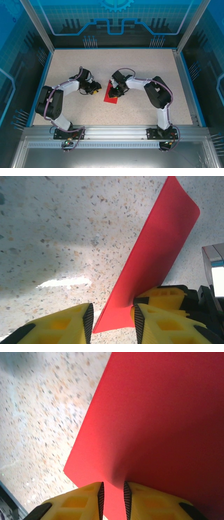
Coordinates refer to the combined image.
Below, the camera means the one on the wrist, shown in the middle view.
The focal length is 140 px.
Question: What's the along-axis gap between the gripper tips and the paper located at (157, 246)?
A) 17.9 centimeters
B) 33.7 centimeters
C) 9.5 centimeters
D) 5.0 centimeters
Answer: C

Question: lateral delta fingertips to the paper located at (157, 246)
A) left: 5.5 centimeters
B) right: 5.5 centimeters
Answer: B

